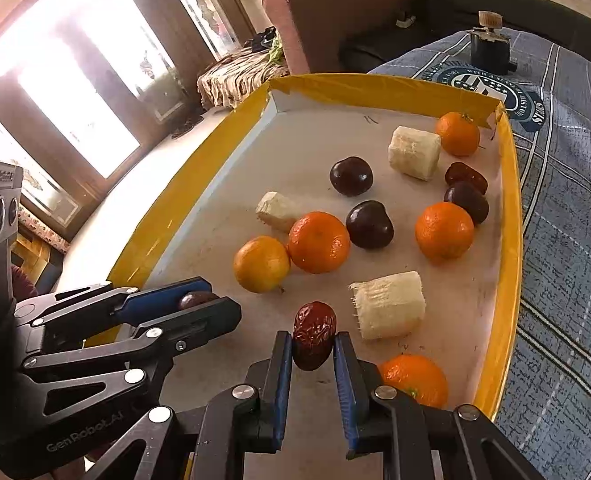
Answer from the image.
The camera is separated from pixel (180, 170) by 20 centimetres.
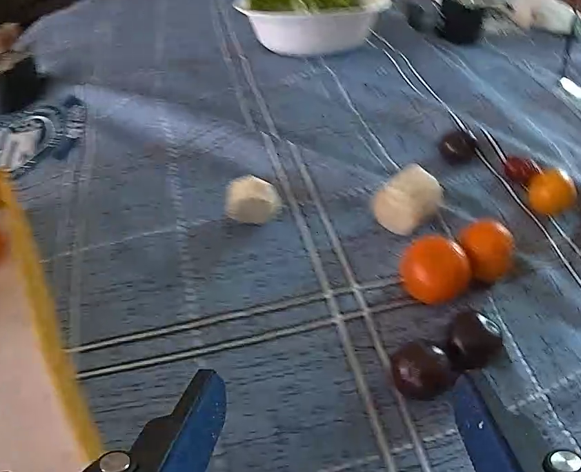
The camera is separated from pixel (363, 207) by 26 centimetres.
